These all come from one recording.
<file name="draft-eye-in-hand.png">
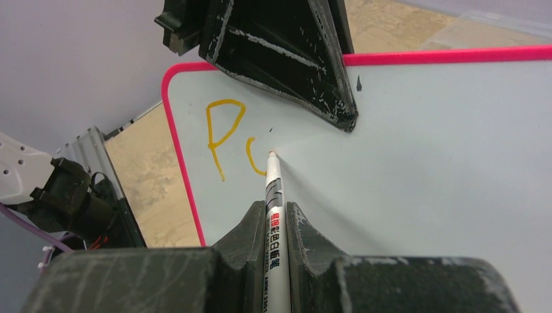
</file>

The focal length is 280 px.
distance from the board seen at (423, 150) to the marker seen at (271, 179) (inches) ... 3.2
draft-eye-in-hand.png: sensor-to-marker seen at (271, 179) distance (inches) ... 5.8
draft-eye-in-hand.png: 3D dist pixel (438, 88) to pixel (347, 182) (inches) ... 2.8
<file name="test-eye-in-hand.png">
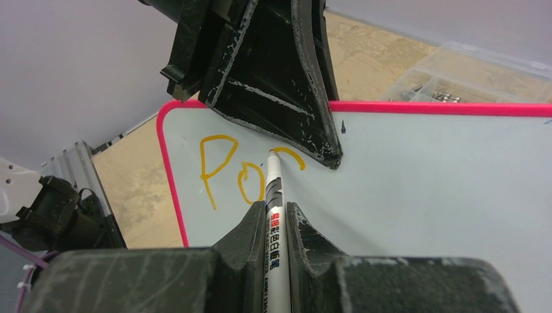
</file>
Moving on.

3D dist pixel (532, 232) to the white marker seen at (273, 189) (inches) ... 5.5
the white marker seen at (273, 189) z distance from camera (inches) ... 5.5
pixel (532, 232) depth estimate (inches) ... 5.8
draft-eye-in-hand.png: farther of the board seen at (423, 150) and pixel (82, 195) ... pixel (82, 195)
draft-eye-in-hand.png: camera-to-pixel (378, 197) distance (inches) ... 6.7
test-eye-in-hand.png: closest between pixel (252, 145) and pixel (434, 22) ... pixel (252, 145)
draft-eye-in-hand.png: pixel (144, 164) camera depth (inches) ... 21.7
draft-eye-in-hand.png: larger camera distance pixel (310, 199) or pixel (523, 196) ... pixel (310, 199)
